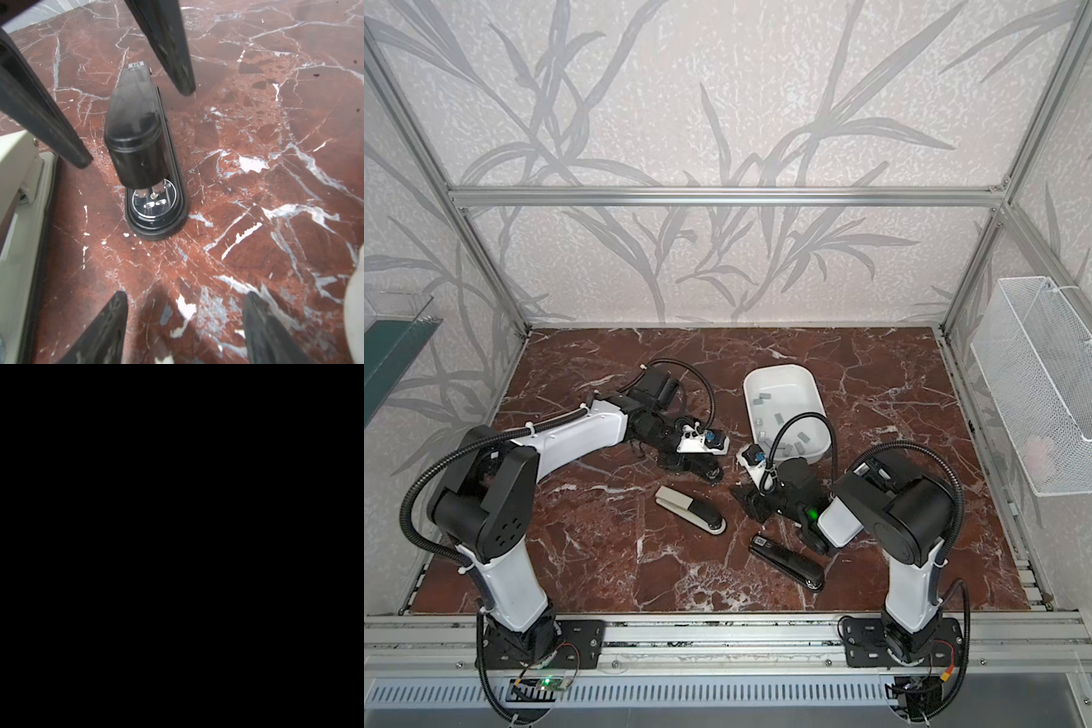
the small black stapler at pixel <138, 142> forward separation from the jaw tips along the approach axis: 2.3 centimetres.
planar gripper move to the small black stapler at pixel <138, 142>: Left: 1.7 centimetres, up: 6.3 centimetres.
